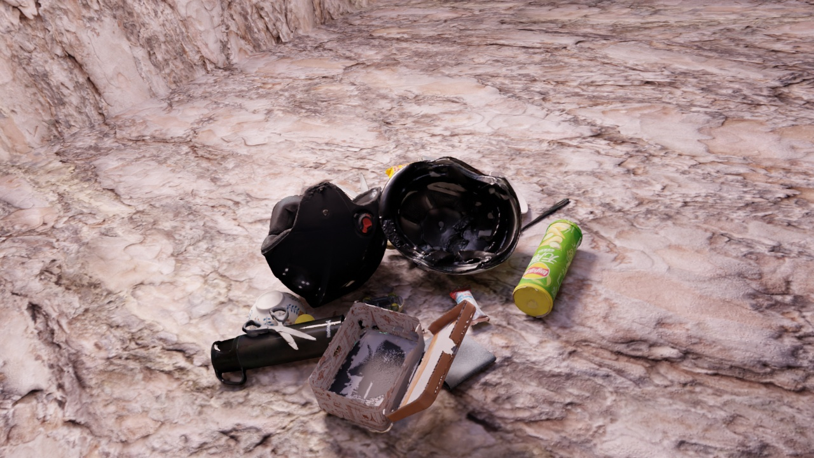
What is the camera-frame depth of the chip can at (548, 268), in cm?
108.5
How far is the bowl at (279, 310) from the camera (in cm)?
114.2
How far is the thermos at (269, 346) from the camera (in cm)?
104.8
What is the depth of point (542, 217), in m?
1.263
